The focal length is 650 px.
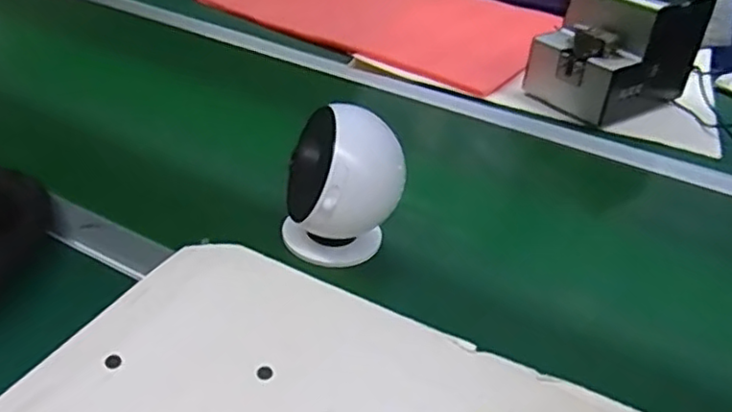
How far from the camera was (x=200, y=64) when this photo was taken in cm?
89.4

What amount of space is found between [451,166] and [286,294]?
0.845 metres

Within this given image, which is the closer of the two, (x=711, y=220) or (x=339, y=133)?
(x=339, y=133)

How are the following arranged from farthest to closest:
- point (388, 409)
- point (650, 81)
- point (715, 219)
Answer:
point (715, 219)
point (650, 81)
point (388, 409)

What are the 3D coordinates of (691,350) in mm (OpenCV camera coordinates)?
(586, 259, 1194)

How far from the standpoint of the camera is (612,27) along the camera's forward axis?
817mm

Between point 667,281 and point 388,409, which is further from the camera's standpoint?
point 667,281

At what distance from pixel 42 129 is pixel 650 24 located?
79.1 centimetres

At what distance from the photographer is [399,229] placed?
1349mm

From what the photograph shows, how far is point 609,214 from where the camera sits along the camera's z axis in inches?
47.53

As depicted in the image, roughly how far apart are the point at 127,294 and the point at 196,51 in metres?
0.510

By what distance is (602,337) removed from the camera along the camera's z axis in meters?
1.240

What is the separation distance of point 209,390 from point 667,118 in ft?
2.300

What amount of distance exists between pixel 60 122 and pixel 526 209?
84.2 cm

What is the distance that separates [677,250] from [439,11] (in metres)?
0.598

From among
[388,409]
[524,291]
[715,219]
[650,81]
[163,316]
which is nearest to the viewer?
[388,409]

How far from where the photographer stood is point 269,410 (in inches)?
16.23

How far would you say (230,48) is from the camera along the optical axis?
0.894 metres

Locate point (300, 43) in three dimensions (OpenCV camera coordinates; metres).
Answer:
(-0.097, -0.241, 0.951)

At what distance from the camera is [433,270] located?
4.416 feet

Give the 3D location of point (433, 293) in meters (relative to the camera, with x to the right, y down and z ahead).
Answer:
(0.139, 0.182, 1.359)

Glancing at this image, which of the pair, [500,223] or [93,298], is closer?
[93,298]

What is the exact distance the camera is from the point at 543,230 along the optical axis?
49.83 inches
